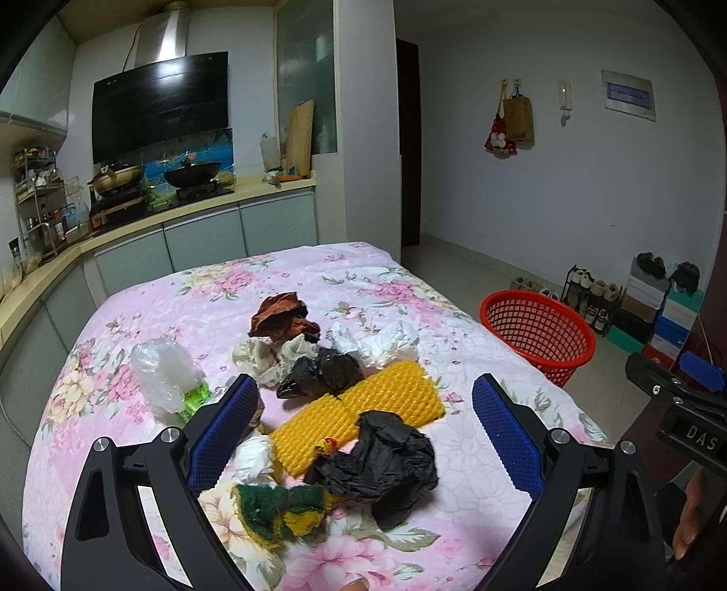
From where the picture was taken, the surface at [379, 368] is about 27.8 centimetres away.
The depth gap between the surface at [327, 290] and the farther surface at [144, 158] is 64.2 centimetres.
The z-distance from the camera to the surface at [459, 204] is 224.9 centimetres.
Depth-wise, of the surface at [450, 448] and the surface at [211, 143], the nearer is the surface at [450, 448].
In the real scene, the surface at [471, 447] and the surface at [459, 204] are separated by 238.8 centimetres, point to point.
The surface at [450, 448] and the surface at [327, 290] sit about 31.0 centimetres from each other.
